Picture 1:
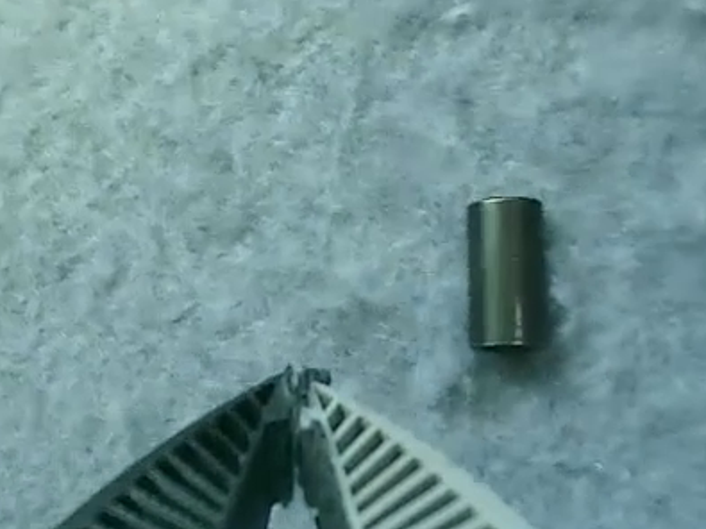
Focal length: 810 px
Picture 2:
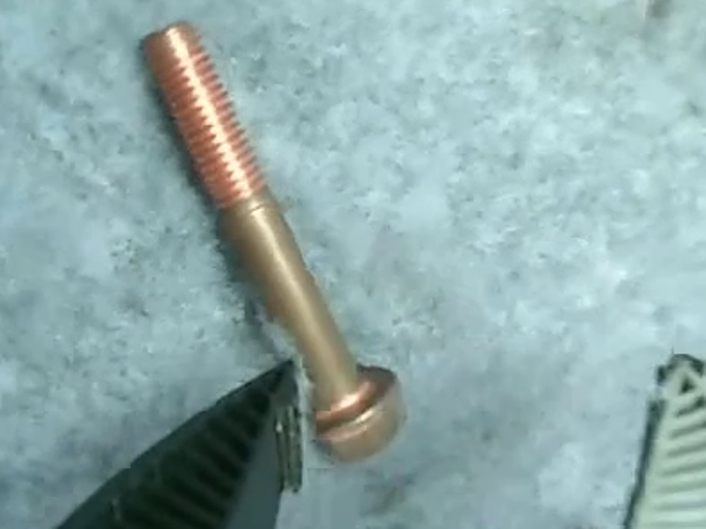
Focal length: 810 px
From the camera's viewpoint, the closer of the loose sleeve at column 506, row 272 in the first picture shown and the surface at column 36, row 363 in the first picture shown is the loose sleeve at column 506, row 272 in the first picture shown.
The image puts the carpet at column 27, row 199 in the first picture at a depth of 24.8 centimetres.
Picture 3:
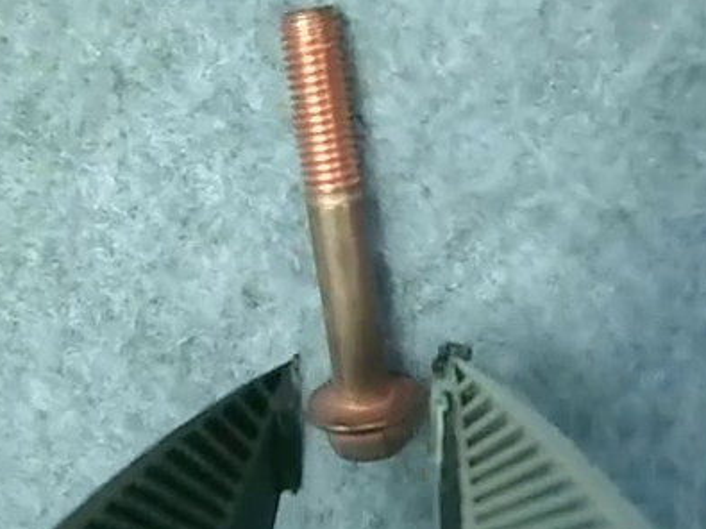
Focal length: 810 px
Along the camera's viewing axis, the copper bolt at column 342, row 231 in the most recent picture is 13.0 centimetres out.
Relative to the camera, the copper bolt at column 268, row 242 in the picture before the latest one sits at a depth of 12.8 centimetres.
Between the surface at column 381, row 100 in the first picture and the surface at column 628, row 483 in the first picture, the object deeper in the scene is the surface at column 381, row 100 in the first picture.
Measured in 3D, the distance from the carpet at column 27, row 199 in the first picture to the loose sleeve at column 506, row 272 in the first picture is 15.2 centimetres.
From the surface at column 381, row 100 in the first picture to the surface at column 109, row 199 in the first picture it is 8.7 centimetres.
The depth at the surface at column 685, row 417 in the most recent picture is 14.7 centimetres.
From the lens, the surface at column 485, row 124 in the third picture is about 13.0 centimetres away.
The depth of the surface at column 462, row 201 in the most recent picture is 13.5 centimetres.
